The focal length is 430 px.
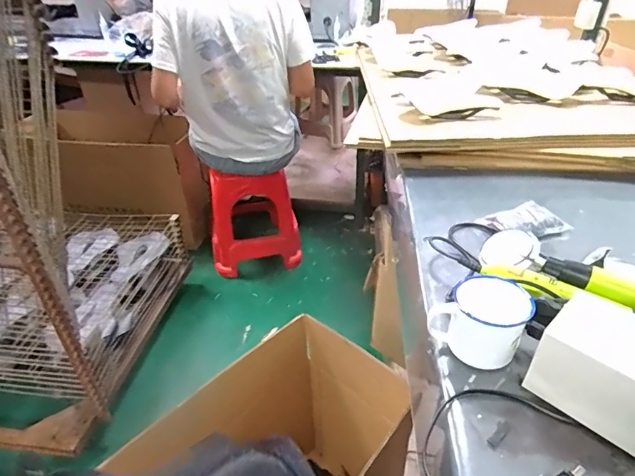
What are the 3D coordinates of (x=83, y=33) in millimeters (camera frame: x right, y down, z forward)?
(-1109, -969, 2106)

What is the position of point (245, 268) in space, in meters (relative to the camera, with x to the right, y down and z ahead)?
(-0.320, 0.139, 1.944)

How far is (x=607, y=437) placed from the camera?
0.422 metres

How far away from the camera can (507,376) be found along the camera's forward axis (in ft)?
1.716

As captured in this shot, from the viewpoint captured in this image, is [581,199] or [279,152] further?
[279,152]

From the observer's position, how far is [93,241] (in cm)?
165.9

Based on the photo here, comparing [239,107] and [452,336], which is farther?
[239,107]

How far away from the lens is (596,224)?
78.1 cm

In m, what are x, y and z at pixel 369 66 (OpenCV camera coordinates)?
(0.164, -0.537, 1.371)

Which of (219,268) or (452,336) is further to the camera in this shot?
(219,268)

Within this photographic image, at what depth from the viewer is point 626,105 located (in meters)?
1.074

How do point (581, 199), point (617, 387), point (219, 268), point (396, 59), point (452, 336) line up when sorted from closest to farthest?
point (617, 387)
point (452, 336)
point (581, 199)
point (396, 59)
point (219, 268)

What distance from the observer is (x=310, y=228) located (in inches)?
89.77

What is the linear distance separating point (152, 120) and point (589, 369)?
81.93 inches

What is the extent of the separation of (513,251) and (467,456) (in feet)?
1.026

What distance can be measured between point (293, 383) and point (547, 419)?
635mm

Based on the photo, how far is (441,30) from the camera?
1.609m

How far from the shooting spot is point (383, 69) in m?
1.336

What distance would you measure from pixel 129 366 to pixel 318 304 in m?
0.772

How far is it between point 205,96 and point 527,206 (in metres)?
1.114

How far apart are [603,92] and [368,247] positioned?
3.800ft

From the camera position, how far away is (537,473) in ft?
1.334

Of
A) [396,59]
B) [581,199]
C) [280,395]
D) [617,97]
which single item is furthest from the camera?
[396,59]
